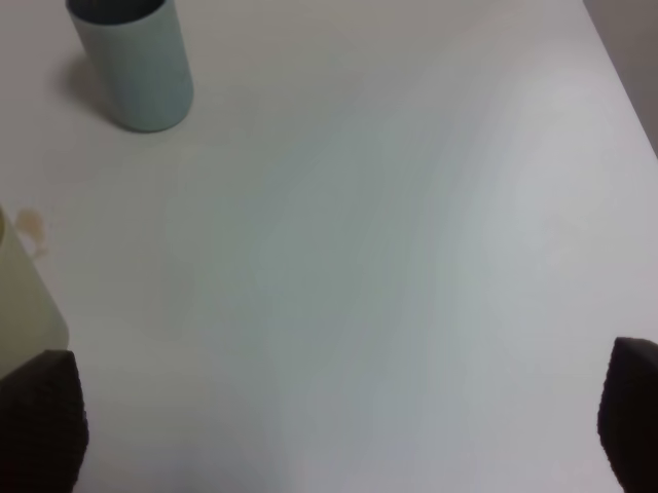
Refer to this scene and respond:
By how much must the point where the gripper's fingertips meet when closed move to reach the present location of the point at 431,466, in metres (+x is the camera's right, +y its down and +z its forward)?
(0.049, 0.080, 0.199)

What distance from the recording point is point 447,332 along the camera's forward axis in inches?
14.41

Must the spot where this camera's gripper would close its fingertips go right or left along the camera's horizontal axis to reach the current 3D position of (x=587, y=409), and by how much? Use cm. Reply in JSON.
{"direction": "right", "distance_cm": 13.6}

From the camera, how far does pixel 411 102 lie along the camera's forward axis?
490mm

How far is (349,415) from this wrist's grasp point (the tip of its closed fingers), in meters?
0.22

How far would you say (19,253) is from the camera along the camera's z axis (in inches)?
11.64

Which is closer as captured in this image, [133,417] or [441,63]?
[133,417]

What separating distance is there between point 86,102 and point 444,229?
295 millimetres

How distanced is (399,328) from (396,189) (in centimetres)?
11.2

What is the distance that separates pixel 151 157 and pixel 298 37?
0.18m

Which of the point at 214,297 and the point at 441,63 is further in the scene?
the point at 441,63

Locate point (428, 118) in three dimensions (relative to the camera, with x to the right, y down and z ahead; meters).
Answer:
(0.078, -0.102, 0.479)

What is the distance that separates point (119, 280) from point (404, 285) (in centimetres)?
17.9

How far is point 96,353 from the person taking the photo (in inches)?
14.18

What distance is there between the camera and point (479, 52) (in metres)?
0.53

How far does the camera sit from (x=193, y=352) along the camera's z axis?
14.14 inches

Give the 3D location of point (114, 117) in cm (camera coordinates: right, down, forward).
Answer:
(-16.2, -10.2, 47.7)

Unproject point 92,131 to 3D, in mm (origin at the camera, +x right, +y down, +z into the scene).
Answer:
(-176, -89, 470)

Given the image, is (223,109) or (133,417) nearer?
(133,417)

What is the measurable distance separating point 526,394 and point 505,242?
0.11 m

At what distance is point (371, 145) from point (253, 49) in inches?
5.89

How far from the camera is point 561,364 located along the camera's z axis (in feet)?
1.16

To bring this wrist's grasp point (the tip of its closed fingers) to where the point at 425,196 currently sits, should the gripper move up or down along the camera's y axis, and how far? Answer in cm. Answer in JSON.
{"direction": "up", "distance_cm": 6.8}

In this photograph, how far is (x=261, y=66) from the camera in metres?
0.52

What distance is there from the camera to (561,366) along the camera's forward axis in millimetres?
352
